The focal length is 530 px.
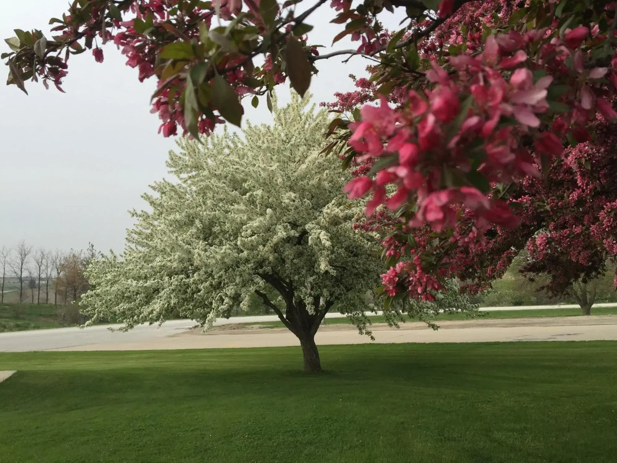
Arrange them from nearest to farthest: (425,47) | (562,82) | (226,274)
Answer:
(562,82), (425,47), (226,274)

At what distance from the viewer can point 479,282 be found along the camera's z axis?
6.23m

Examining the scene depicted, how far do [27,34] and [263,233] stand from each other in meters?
7.46

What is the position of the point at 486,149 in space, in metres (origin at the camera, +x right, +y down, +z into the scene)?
(0.39, -0.18, 1.16)

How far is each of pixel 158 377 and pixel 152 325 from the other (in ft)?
112

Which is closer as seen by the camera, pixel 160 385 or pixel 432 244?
pixel 432 244

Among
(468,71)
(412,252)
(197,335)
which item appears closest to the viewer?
(468,71)

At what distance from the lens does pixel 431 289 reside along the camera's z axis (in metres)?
3.69

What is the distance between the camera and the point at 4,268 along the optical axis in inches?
2088

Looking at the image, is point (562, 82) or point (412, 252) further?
point (412, 252)

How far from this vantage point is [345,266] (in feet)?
35.9

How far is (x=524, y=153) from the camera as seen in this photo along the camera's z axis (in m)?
1.27

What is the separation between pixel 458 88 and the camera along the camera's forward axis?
4.17 feet

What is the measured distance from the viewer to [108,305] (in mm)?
11408

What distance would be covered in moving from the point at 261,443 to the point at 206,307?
15.7 feet

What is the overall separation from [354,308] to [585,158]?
7393mm

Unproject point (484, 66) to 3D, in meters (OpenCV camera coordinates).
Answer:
(0.45, -0.42, 1.34)

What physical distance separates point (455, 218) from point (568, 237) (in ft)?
15.2

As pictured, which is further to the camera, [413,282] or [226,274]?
[226,274]

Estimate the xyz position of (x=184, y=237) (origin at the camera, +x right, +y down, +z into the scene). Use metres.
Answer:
(-2.53, 0.13, 10.79)

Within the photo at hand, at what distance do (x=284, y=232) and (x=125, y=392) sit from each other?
465cm

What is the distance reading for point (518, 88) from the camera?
3.97 ft

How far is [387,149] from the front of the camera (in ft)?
3.88
